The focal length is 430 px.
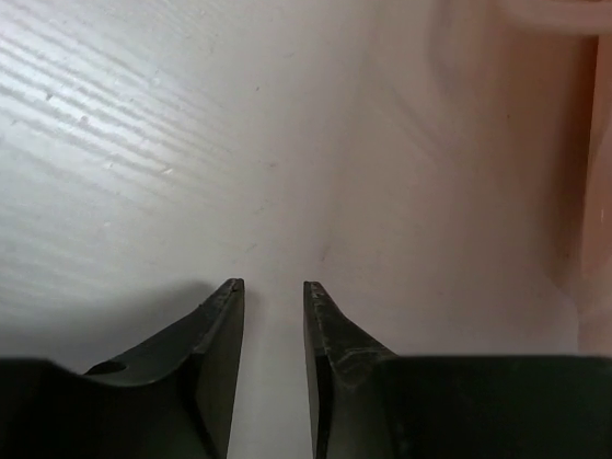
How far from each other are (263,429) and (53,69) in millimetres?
156

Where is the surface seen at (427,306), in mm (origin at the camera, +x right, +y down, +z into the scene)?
(72, 46, 257)

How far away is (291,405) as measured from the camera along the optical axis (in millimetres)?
192

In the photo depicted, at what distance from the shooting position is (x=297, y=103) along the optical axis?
0.18 m

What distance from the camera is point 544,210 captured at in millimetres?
354

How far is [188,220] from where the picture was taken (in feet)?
0.50

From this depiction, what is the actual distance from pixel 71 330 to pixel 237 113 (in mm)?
93

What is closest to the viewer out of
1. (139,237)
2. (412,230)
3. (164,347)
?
(164,347)

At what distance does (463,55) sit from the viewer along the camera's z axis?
0.26 metres

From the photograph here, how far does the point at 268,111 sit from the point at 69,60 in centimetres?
7.2

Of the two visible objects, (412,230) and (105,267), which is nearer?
(105,267)

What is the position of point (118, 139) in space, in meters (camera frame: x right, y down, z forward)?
(-0.059, -0.028, 0.133)

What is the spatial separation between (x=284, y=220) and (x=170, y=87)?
6.8 centimetres

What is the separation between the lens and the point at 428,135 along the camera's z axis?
240 mm

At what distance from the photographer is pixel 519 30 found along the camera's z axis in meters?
0.29

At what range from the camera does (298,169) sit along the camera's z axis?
0.598 feet

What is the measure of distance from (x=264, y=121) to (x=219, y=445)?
0.12 m

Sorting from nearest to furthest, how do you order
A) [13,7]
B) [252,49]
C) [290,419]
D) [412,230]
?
1. [13,7]
2. [252,49]
3. [290,419]
4. [412,230]

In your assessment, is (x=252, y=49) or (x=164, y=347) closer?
(x=164, y=347)

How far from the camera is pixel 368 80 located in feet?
0.67

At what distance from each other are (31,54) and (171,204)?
2.29 inches

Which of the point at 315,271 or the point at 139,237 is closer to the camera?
the point at 139,237

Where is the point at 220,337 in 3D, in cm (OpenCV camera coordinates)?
(-2.0, 2.5, 9.9)
